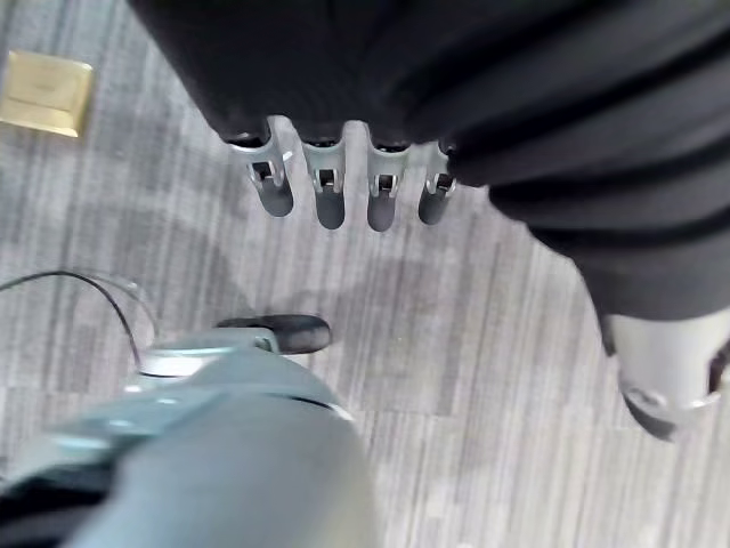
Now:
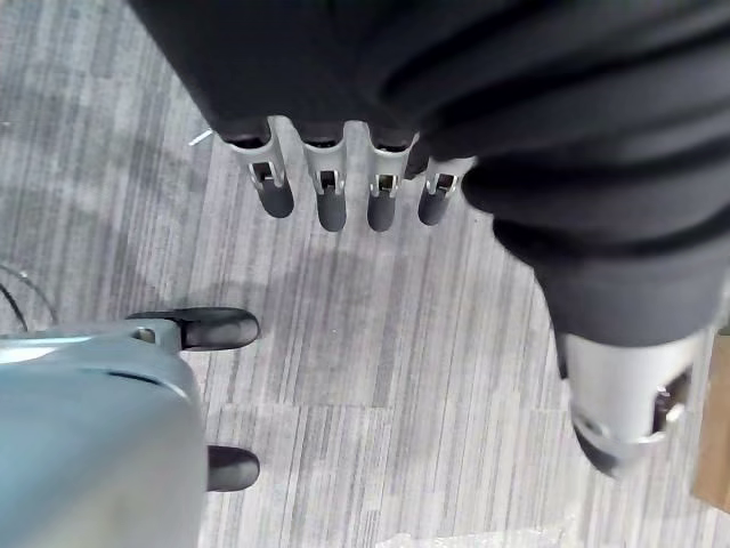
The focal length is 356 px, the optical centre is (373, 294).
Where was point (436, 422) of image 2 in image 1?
[501, 434]
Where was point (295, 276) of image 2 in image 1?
[364, 286]
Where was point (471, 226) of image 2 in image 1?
hidden
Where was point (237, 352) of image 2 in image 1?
[311, 356]
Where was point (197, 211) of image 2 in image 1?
[278, 226]
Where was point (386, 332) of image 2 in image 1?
[451, 341]
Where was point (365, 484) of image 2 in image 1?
[429, 490]
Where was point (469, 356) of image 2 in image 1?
[537, 368]
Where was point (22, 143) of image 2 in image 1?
[133, 170]
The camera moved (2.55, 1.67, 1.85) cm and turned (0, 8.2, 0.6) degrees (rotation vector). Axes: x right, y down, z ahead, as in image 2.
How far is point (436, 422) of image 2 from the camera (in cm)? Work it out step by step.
Match in image 1: (501, 434)
Lens distortion: small
With the camera's turn undone = (501, 434) rotated by (0, -8.2, -0.6) degrees = (447, 427)
Disparity in x = 447 - 436 = 11 px
Pixels from centre = 447 - 373 = 74 px
Depth = (focal length * move right - pixels from centre * move ahead) / disparity = (356 * 2.55 - 74 * 1.85) / 11 = (907.8 - 136.9) / 11 = 770.9 / 11 = 70.1 cm
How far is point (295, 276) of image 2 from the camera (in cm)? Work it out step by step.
Match in image 1: (364, 286)
Lens distortion: small
With the camera's turn undone = (364, 286) rotated by (0, -8.2, -0.6) degrees = (312, 286)
Disparity in x = 312 - 295 = 17 px
Pixels from centre = 312 - 373 = -61 px
Depth = (focal length * move right - pixels from centre * move ahead) / disparity = (356 * 2.55 - (-61) * 1.85) / 17 = (907.8 - (-112.85)) / 17 = 1020.65 / 17 = 60.0 cm
